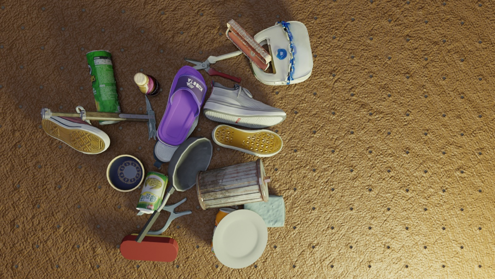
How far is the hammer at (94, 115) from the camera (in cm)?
103.1
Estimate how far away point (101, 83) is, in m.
1.06
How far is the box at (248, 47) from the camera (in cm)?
110.8
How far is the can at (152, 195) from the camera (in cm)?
108.5
